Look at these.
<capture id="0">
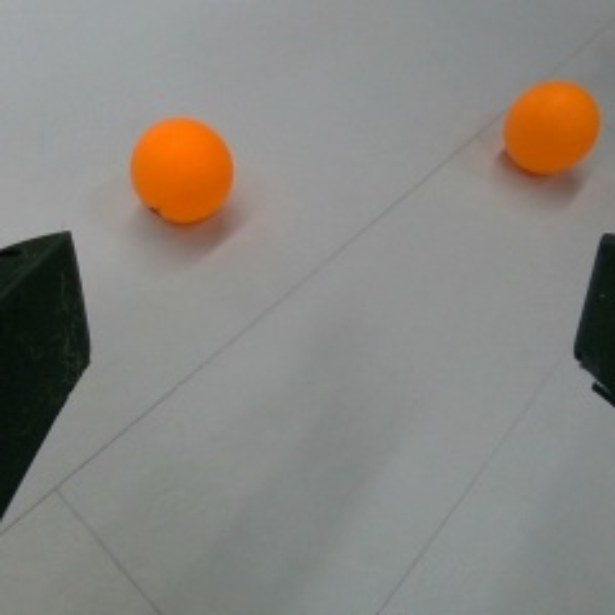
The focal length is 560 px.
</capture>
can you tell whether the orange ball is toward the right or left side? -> Left
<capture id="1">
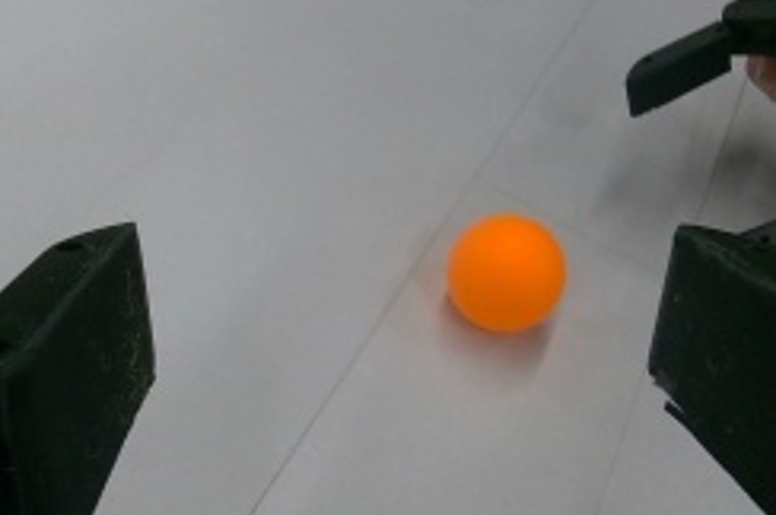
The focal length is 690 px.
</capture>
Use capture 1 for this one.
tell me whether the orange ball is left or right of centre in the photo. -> Right
